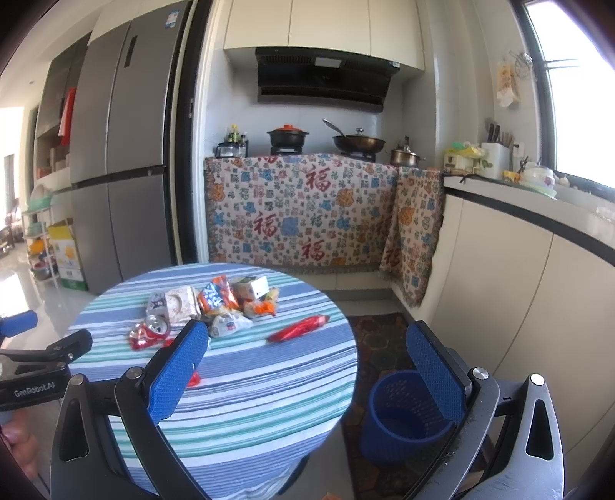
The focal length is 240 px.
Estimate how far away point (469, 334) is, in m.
0.648
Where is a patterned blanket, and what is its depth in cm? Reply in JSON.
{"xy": [304, 212], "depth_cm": 112.8}
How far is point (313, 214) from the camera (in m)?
1.135
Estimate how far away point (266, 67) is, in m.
1.161
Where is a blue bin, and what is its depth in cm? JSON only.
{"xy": [404, 419], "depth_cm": 61.2}
